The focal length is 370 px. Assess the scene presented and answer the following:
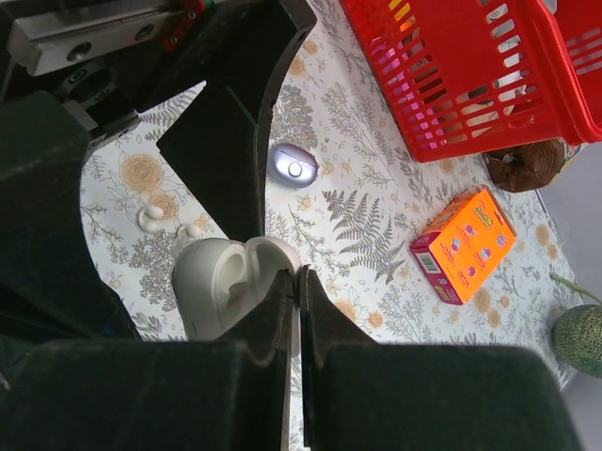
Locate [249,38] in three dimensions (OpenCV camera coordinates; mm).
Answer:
(-19, -70, 134)

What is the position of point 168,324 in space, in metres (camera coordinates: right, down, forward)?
(-0.137, 0.099, 0.382)

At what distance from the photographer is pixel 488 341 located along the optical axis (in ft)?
1.92

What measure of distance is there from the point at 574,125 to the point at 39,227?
1.316 feet

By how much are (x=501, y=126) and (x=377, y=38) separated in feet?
0.68

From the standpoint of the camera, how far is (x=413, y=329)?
0.52m

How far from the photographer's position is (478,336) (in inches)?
22.60

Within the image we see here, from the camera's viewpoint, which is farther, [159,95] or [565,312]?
[565,312]

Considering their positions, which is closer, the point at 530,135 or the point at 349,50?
the point at 530,135

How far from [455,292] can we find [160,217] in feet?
1.29

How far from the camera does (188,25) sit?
0.328 feet

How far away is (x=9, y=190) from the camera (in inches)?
2.26

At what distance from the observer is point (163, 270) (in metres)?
0.39

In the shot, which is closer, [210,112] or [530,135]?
[210,112]

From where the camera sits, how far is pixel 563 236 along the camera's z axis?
69.7cm

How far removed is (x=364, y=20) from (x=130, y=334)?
1.684 ft

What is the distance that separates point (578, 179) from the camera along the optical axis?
24.78 inches

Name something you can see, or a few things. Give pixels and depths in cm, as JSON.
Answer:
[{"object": "small lavender-blue oval case", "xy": [293, 166], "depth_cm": 43.0}, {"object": "white hinged charging case", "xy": [221, 282], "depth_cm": 13.2}]
